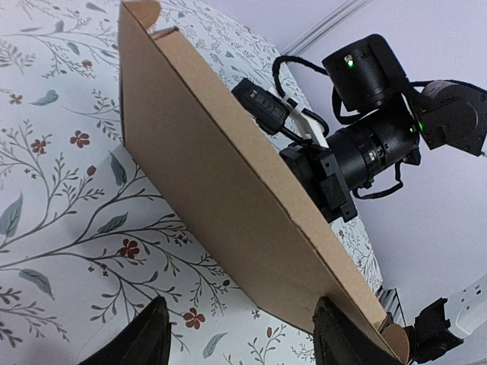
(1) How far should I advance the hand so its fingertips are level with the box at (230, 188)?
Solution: 27 millimetres
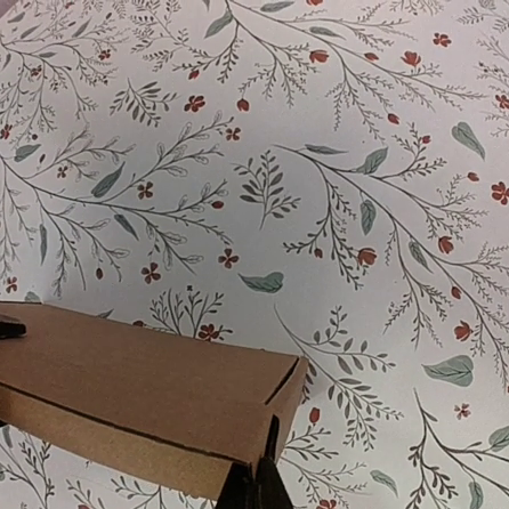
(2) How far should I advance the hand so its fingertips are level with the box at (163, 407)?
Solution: 16 millimetres
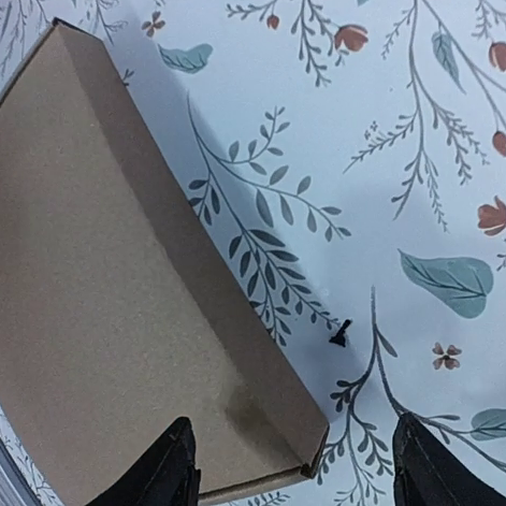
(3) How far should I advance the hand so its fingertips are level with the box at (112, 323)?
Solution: 29 millimetres
